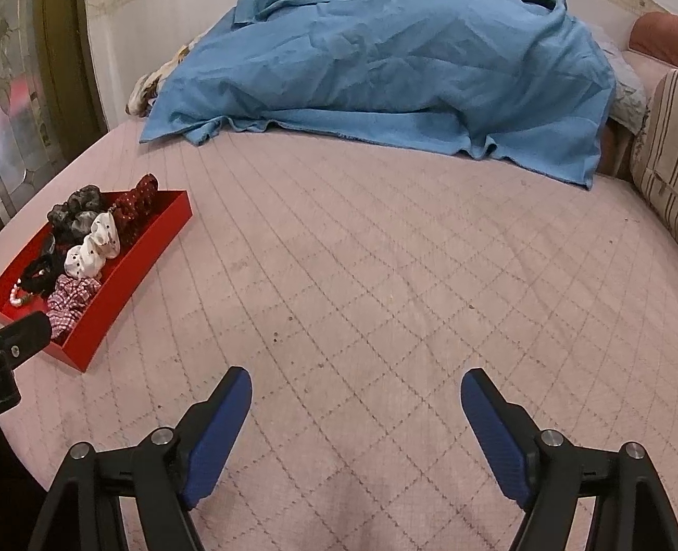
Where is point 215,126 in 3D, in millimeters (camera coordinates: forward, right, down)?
(566, -254, -301)

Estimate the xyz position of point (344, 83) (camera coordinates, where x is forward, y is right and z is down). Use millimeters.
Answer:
(513, 6, -353)

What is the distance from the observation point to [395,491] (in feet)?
0.512

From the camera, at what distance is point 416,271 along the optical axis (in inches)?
11.68

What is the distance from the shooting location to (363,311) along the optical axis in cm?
26.2

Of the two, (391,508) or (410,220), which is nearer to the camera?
(391,508)

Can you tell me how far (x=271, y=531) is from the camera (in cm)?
13.9

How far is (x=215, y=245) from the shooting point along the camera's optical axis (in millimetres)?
326

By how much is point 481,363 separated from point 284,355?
0.151m

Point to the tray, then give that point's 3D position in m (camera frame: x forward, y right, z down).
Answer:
[117,295], at (0.250, -0.210, 0.017)

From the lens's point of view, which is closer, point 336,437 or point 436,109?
point 336,437

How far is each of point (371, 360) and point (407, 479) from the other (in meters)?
0.091

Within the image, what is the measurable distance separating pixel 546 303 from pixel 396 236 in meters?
0.171

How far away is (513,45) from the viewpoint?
395mm

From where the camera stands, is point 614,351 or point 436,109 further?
point 436,109

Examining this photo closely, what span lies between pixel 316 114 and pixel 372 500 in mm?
600

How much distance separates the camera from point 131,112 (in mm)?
736

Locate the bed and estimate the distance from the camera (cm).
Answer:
[414, 259], 30.9 cm

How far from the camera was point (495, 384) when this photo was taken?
0.207 metres
